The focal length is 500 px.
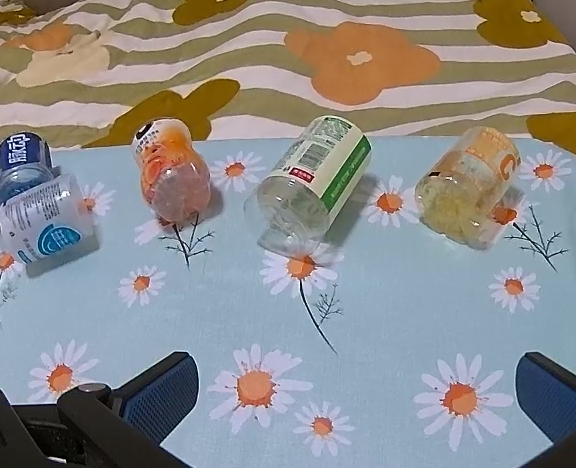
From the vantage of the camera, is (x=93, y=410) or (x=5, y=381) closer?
(x=93, y=410)

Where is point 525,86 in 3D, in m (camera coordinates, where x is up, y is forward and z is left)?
(0.255, 0.748, -0.396)

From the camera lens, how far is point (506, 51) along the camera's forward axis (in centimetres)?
84.1

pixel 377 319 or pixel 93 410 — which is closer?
pixel 93 410

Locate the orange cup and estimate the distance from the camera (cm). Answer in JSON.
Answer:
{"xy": [170, 177], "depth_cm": 38.0}

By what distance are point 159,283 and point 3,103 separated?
0.873 m

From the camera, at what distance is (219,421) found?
0.300 metres

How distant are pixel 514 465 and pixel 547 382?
0.622ft

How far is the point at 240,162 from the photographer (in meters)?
0.459

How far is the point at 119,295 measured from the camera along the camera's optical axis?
1.232 ft

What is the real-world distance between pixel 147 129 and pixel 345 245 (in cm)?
20.1

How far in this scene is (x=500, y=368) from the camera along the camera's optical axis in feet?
0.973

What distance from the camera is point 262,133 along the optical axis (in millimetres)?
727

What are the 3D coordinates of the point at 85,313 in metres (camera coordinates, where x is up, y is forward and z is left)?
(-0.061, 0.369, 0.162)

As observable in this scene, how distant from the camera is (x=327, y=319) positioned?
34.0 cm

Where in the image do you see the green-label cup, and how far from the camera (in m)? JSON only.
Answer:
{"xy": [310, 193], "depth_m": 0.347}

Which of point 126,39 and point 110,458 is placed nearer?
point 110,458

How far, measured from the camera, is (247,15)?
976mm

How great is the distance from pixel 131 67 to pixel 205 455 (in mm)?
912

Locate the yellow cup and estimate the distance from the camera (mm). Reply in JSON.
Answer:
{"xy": [470, 187], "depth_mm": 334}
